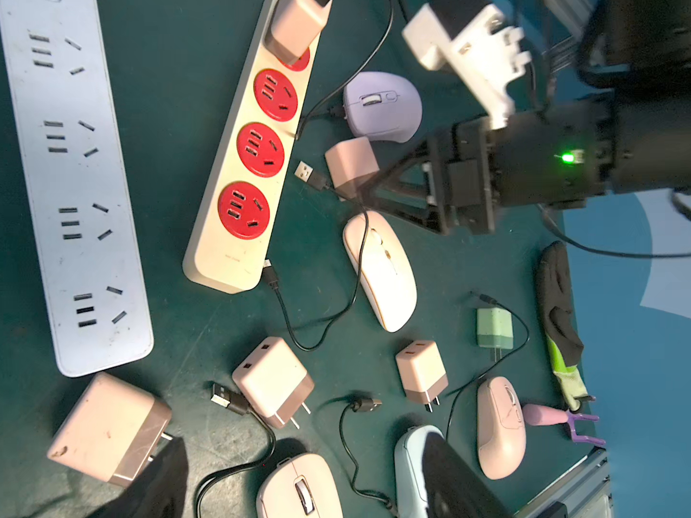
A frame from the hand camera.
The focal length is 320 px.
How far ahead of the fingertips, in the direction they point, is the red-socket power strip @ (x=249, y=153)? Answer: Along the gripper's pointing direction, the red-socket power strip @ (x=249, y=153) lies ahead of the fingertips by 162 mm.
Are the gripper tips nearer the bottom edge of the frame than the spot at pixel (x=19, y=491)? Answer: No.
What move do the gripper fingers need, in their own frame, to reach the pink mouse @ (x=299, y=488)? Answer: Getting the fingertips onto the pink mouse @ (x=299, y=488) requires moving 3 mm left, 143 mm down and 68 mm forward.
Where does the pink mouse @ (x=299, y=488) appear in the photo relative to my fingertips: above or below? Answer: The pink mouse @ (x=299, y=488) appears below the fingertips in the photo.
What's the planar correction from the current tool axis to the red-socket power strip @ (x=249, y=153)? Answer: The horizontal and vertical correction to target the red-socket power strip @ (x=249, y=153) is 38 mm left and 47 mm up.
